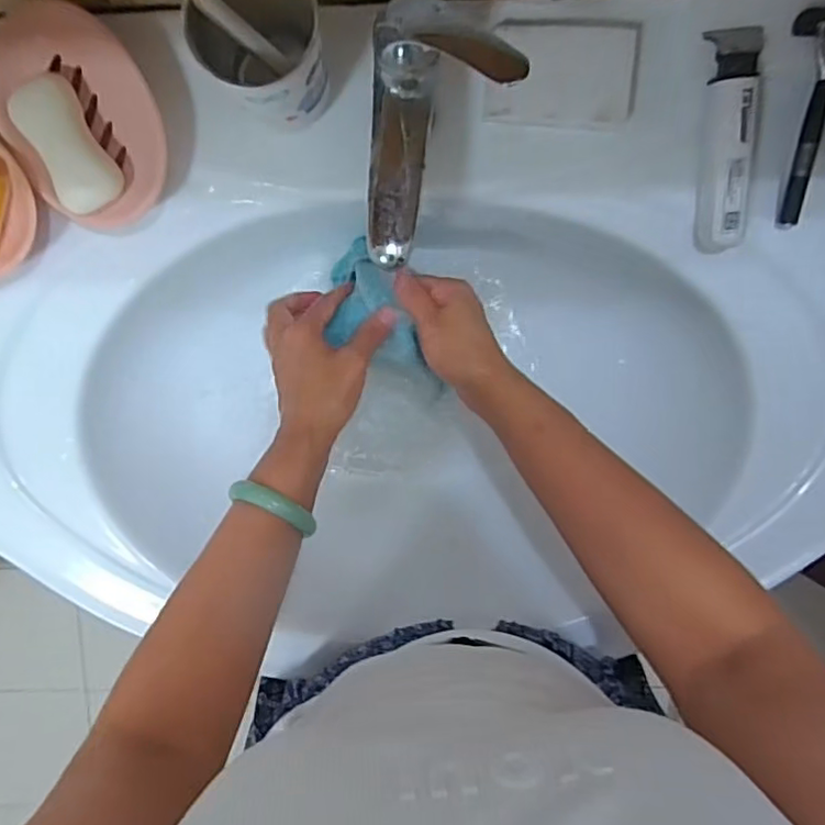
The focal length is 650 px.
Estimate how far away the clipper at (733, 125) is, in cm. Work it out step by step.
Edges: (734, 27), (723, 252)
True size: about 16.1 cm
Size in the image = sqrt((734 - 723)^2 + (252 - 27)^2) = 225 px
Distance from the camera = focal length * true size / size in the image = 650 * 16.1 / 225 = 46.5 cm
